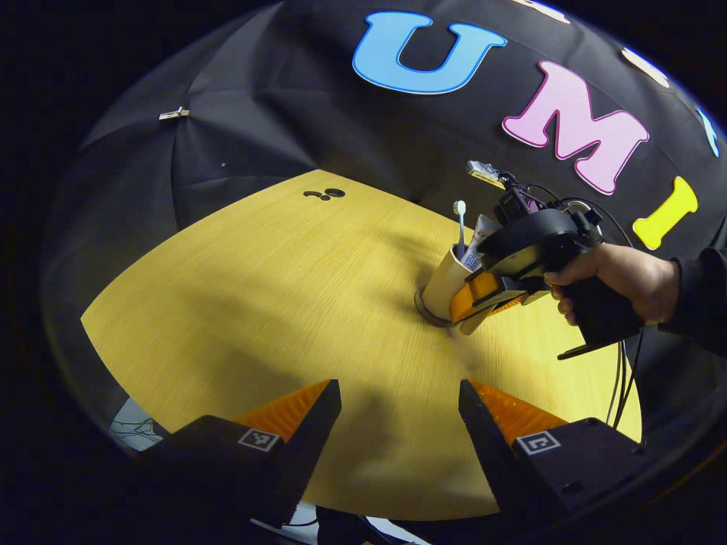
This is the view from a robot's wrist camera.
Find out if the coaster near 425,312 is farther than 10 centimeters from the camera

yes

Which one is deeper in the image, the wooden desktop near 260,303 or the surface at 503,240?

the wooden desktop near 260,303

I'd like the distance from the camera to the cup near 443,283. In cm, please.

31.8 centimeters

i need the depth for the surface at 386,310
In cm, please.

35.1 centimeters

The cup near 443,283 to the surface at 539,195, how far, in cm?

44.4 centimeters

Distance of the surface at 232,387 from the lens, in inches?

8.2 inches

